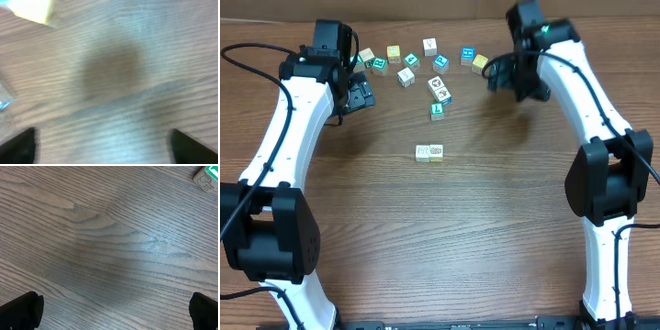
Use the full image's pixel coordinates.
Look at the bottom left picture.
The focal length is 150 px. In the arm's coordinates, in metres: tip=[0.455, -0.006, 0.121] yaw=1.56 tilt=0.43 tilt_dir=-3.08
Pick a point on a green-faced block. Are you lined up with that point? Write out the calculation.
Green-faced block: at (215, 175)
Going straight down, the gripper lands at: (113, 268)
Gap right in the picture ≈ 0.125 m
Gap up in the picture ≈ 0.120 m
Picture right, in the arm's axes = (cos(yaw), sin(yaw)) = (cos(1.56), sin(1.56)) = (0.011, 1.000)
Picture up, in the arm's axes = (-sin(yaw), cos(yaw)) = (-1.000, 0.011)
Move = gap right × picture right + gap up × picture up = 0.125 × (0.011, 1.000) + 0.120 × (-1.000, 0.011) = (-0.119, 0.126) m
Goal = tip + move = (0.455, -0.006) + (-0.119, 0.126) = (0.336, 0.120) m
Length of the move = √((-0.119)² + 0.126²) = 0.173 m
Lined up (within 0.02 m)? 0.173 ≥ 0.02, so no
